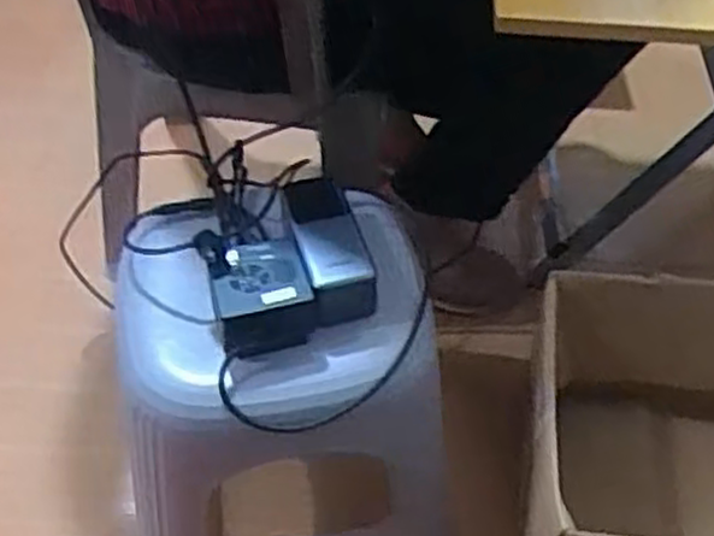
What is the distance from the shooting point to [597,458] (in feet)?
3.264

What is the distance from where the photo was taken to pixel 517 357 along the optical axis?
42.24 inches

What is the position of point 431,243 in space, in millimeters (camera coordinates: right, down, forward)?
(86, -28, 1009)

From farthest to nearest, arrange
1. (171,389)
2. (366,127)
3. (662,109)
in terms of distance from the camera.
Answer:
(662,109) → (366,127) → (171,389)

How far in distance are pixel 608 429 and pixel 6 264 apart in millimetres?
721

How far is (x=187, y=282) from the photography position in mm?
687

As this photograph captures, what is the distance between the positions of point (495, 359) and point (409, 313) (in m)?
0.339

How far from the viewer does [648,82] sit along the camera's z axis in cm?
134.6

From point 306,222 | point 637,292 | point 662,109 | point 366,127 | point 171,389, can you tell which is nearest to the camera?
point 171,389

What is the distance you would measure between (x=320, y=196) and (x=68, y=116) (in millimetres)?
731

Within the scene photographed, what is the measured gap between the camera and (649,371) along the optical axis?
3.087 feet

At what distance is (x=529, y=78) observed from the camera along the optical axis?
1.067 meters

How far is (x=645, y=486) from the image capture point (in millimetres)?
993

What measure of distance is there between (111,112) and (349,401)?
0.473 metres

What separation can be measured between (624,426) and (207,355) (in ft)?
1.722

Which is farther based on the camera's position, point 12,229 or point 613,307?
point 12,229

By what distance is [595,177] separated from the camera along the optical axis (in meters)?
1.274

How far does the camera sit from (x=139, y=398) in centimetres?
65.8

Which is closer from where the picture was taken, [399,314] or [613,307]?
[399,314]

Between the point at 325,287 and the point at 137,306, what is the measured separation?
0.483 feet

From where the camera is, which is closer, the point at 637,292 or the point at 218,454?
the point at 218,454

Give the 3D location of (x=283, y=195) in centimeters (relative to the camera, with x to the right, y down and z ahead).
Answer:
(-6.2, -6.2, 76.4)

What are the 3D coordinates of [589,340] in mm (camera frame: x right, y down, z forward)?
(244, 76, 915)
